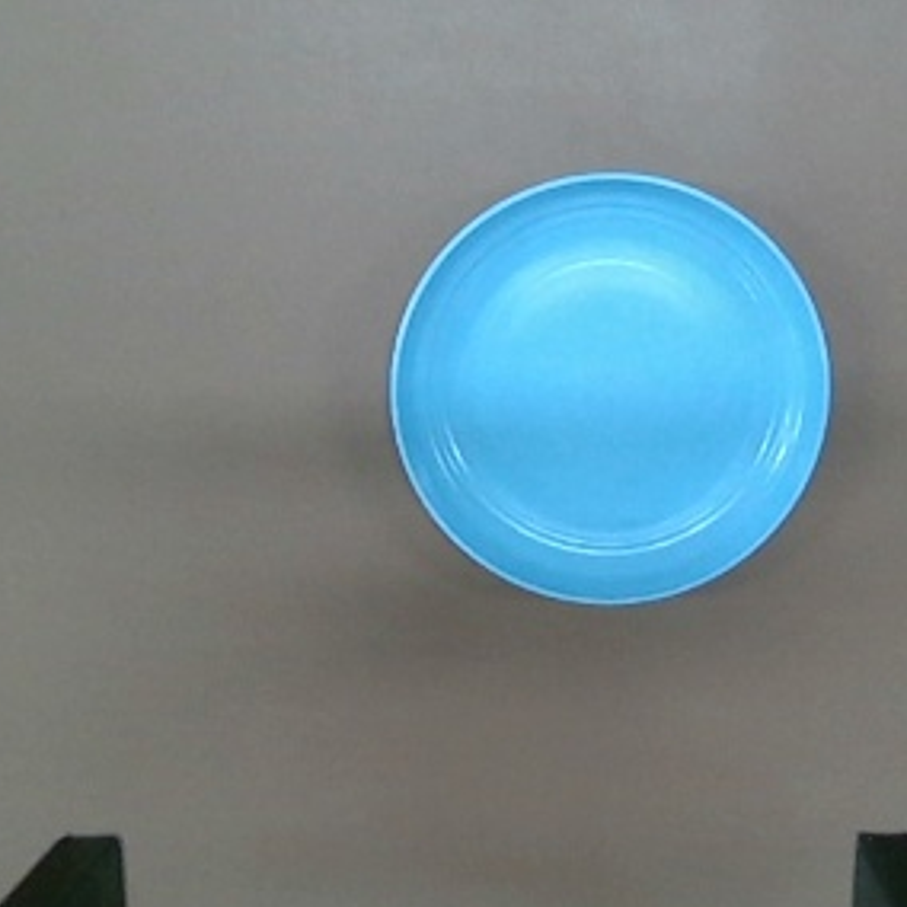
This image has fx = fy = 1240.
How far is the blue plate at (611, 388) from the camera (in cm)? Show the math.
Physical size ≈ 19.8 cm
Edges: (455, 544), (764, 235)
Size in pixels = √((764 - 455)² + (544 - 235)²) = 437 px
Depth = focal length · physical size / size in pixels = 1240 · 19.8 / 437 = 56.2 cm
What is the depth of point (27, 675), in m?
0.600
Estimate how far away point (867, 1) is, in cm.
55.1
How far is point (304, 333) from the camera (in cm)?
57.4
